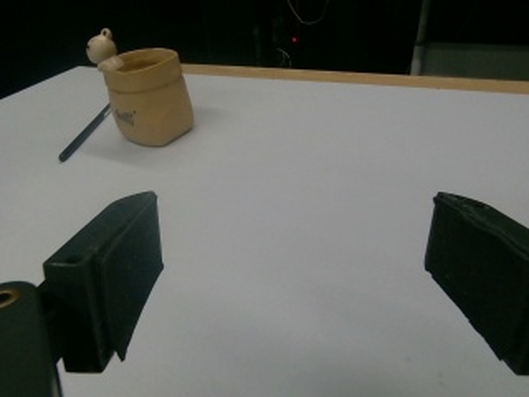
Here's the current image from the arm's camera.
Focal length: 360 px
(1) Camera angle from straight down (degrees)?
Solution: 53
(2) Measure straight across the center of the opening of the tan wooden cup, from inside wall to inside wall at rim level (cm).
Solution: 6
